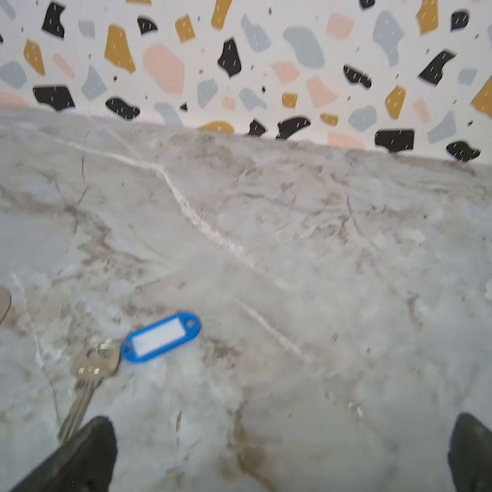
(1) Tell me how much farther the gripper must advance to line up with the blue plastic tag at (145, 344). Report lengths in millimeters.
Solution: Still 100 mm.
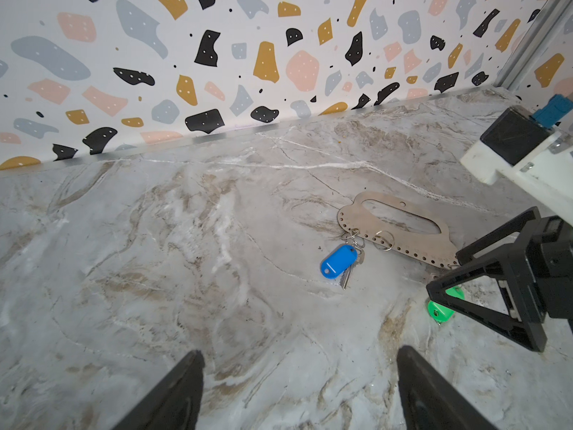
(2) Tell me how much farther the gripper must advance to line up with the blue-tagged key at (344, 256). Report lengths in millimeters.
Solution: Still 171 mm.
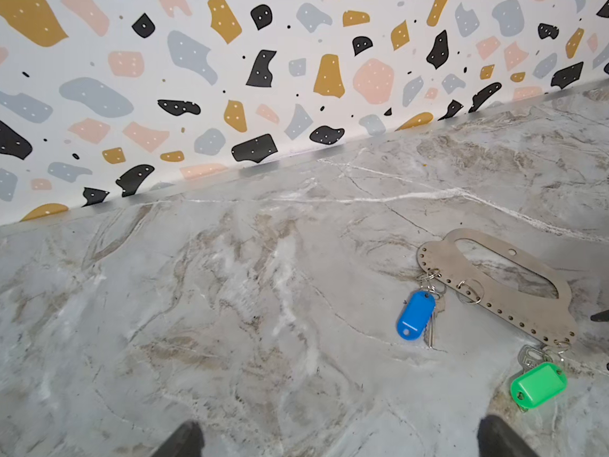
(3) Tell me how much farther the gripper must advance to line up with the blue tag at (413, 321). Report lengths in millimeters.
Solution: Still 190 mm.
